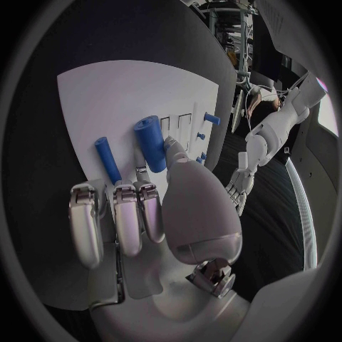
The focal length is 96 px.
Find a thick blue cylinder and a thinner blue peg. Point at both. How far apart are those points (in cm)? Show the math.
Thick blue cylinder: pixel (150, 142), depth ≈ 11.7 cm
Thinner blue peg: pixel (108, 160), depth ≈ 9.7 cm
Difference across the image ≈ 5.0 cm
Depth difference = 11.7 - 9.7 = 2.0 cm
Total distance = √(difference across the image² + depth difference²) = √(5.0² + 2.0²) = 5.4 cm
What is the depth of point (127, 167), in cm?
13.4
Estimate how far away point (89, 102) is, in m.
0.07
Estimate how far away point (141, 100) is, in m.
0.11
